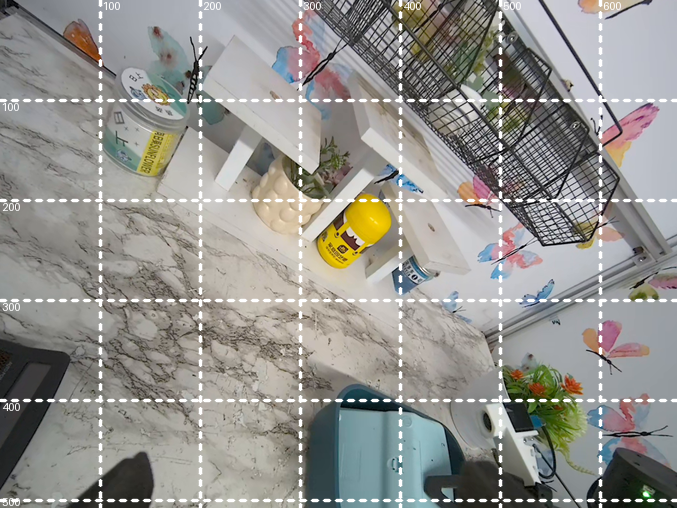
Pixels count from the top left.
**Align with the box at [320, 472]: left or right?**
right

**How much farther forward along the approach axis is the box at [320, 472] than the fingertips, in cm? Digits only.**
17.1

